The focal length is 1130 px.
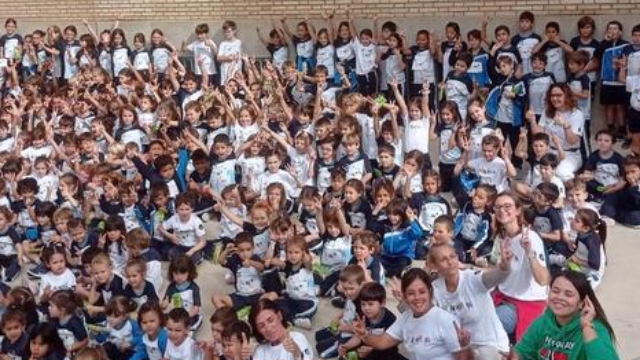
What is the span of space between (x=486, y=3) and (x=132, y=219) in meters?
6.25

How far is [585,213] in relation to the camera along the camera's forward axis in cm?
904

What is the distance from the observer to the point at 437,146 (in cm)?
1405

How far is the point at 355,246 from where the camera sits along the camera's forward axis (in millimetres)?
8912

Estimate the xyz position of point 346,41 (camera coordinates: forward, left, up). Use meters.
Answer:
(15.09, -0.35, 1.83)

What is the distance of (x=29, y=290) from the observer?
362 inches

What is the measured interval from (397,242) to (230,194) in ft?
5.85

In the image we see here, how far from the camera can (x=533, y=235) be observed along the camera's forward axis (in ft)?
26.2

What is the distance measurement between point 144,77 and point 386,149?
5.58m

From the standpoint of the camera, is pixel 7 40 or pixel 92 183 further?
pixel 7 40

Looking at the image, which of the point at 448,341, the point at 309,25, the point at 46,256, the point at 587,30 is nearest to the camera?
the point at 448,341

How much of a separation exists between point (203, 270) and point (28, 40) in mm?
7902

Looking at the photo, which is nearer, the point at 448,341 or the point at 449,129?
the point at 448,341

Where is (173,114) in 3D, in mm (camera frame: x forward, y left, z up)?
(13115, 1700, 758)

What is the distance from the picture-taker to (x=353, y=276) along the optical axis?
7.96 meters

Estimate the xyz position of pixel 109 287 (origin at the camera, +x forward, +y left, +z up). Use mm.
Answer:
(9180, 1721, -880)

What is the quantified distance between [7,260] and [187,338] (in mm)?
3420

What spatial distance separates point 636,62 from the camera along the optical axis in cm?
1285

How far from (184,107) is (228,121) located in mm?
1013

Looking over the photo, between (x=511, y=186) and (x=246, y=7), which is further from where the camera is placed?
(x=246, y=7)

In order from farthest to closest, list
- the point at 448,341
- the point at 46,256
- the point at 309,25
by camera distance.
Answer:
the point at 309,25
the point at 46,256
the point at 448,341

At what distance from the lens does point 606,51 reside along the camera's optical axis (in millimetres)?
13277

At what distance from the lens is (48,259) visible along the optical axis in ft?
29.7
